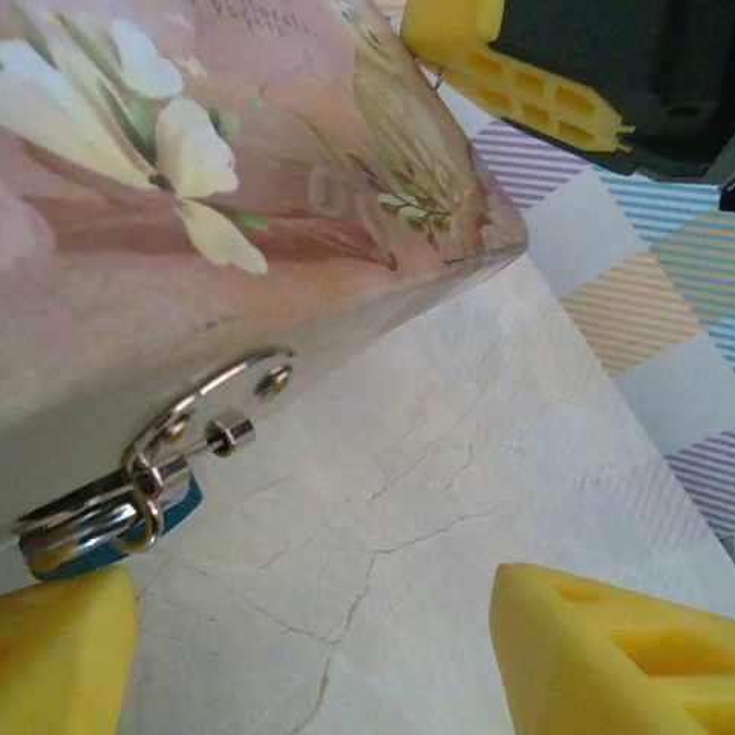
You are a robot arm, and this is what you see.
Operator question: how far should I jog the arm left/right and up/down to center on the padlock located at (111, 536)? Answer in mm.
27 to the left, 17 up
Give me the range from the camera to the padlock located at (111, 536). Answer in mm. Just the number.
80
